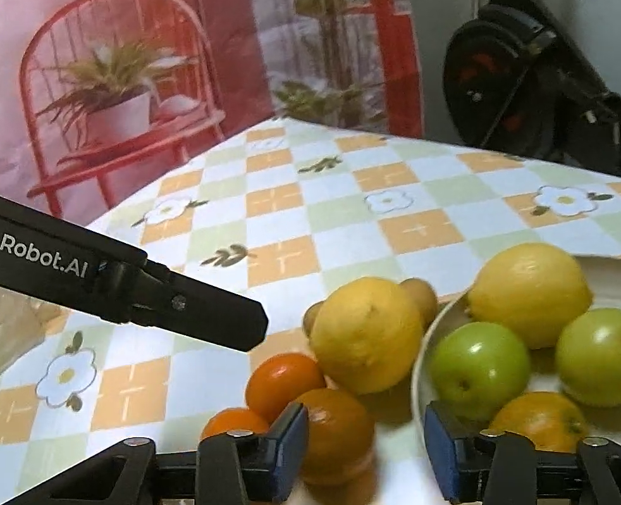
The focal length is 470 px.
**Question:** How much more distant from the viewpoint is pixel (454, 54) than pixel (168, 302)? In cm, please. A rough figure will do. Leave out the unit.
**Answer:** 117

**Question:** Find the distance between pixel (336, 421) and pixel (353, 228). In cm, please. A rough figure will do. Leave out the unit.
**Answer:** 22

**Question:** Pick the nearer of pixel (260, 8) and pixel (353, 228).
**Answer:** pixel (353, 228)

